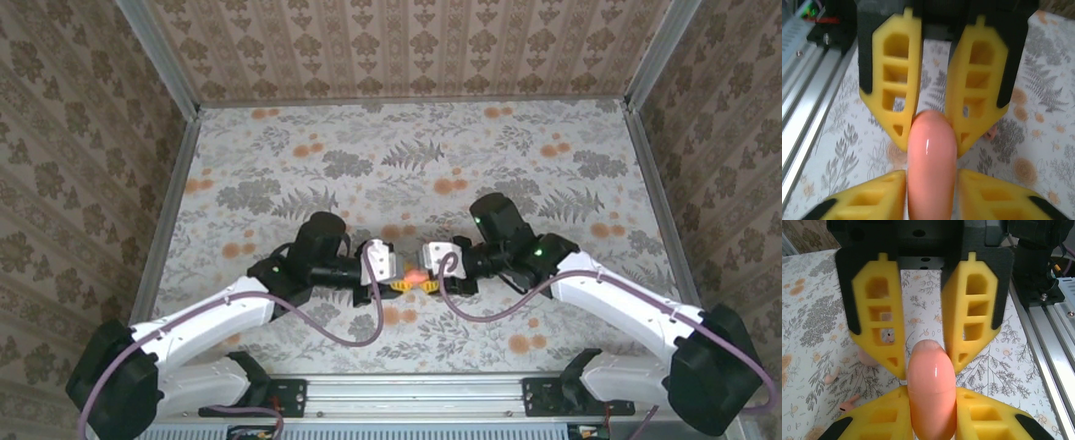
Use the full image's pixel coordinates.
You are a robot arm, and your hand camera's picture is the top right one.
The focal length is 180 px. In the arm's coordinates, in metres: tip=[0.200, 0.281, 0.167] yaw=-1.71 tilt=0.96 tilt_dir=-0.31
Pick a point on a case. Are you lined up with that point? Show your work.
Case: at (931, 160)
Going straight down, the gripper lands at: (932, 177)
Gap right in the image: about -0.006 m
Gap up in the image: about 0.003 m
Image right, in the arm's axes = (cos(yaw), sin(yaw)) = (cos(-1.71), sin(-1.71)) = (-0.139, -0.990)
Image up, in the arm's axes = (-sin(yaw), cos(yaw)) = (0.990, -0.139)
Move = gap right * image right + gap up * image up = -0.006 * (-0.139, -0.990) + 0.003 * (0.990, -0.139) = (0.004, 0.006) m
Goal = tip + move = (0.200, 0.281) + (0.004, 0.006) = (0.204, 0.287) m
Distance to move = sqrt(0.004^2 + 0.006^2) = 0.007 m
Lined up (within 0.02 m)? 0.007 < 0.02, so yes
